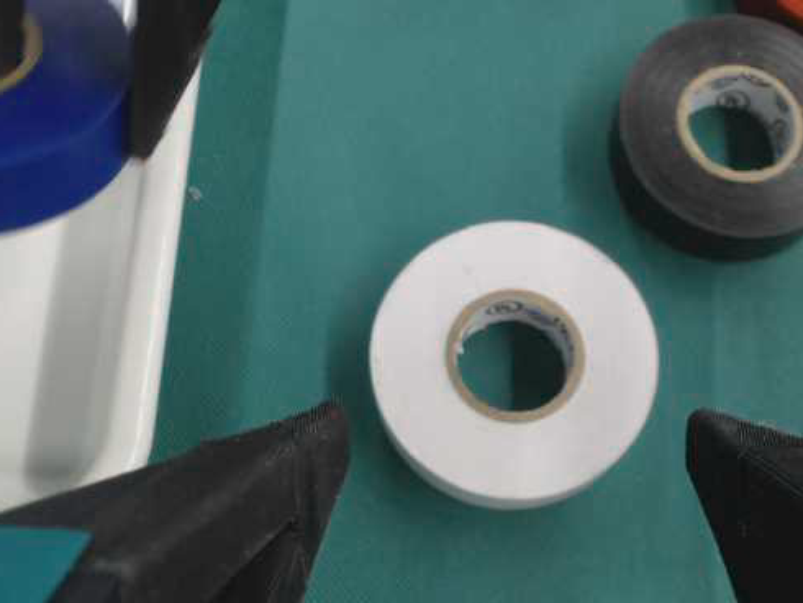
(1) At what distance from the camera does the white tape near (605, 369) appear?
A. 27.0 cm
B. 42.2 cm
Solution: A
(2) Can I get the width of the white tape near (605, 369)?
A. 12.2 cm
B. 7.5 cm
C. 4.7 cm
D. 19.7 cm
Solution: B
